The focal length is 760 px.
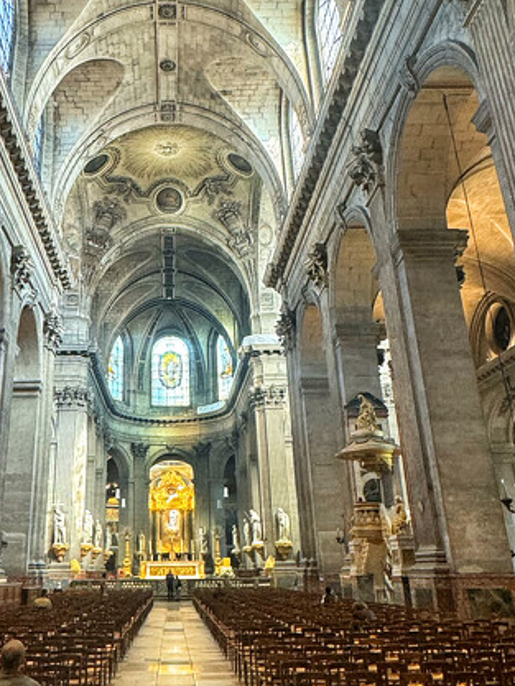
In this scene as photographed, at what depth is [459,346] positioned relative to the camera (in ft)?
47.0

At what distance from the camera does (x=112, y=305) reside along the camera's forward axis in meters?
43.8

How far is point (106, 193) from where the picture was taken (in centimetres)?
3486

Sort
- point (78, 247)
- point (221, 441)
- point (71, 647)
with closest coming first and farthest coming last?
point (71, 647), point (78, 247), point (221, 441)

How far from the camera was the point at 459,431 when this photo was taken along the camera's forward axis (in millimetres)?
13727

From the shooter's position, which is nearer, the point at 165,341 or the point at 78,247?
the point at 78,247

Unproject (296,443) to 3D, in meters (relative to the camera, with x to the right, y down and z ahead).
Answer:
(1.13, 3.09, 24.91)

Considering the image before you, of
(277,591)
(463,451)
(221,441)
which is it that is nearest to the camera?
(463,451)

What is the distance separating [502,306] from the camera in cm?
2713

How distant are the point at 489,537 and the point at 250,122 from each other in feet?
61.5

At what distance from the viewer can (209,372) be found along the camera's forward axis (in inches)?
1913

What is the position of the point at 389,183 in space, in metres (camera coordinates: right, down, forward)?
(2.52, -3.19, 15.17)

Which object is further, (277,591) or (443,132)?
(277,591)

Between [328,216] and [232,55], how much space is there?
9.13 m

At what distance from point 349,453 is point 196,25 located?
50.5 feet

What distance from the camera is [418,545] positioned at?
14.0m

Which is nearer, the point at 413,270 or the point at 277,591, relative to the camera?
the point at 413,270

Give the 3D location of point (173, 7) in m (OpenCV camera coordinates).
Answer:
(-2.73, -10.87, 23.62)

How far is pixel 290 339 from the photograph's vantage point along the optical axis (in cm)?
2637

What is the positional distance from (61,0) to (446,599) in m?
19.4

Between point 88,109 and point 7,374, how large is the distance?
474 inches

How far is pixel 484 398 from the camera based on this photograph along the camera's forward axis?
2689 cm

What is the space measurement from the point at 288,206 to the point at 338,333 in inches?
250
